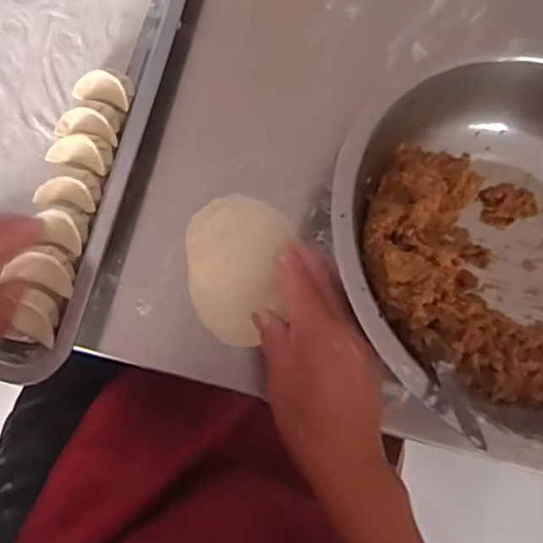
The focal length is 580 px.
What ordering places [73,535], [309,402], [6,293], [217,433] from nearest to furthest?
[6,293] → [309,402] → [73,535] → [217,433]

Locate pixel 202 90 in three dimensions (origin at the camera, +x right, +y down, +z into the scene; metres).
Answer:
(-0.065, -0.171, 0.520)

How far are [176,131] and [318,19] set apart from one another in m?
0.172

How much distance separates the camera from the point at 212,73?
0.520 m

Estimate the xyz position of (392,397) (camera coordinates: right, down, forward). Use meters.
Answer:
(0.083, 0.084, 0.472)

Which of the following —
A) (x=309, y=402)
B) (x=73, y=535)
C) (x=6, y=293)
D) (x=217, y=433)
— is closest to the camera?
(x=6, y=293)

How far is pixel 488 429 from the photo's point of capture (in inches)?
15.46

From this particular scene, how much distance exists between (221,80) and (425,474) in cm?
88.4

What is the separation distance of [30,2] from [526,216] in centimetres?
47.7

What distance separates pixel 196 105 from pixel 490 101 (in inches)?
9.82

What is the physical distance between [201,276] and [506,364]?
223mm

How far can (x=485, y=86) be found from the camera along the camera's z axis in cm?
46.1

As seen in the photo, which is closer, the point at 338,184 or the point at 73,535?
the point at 338,184

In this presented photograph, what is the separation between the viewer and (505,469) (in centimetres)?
115.0

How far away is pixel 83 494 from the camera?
1.550 ft

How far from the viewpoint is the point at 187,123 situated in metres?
0.519

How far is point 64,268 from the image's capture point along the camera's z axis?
0.440m

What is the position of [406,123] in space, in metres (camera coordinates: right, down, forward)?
(0.105, -0.121, 0.464)

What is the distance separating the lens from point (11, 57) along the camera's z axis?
18.67 inches

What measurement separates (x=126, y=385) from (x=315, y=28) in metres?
0.367

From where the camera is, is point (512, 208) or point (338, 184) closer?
point (338, 184)

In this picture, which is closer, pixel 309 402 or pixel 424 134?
pixel 309 402

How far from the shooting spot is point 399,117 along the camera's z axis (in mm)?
449
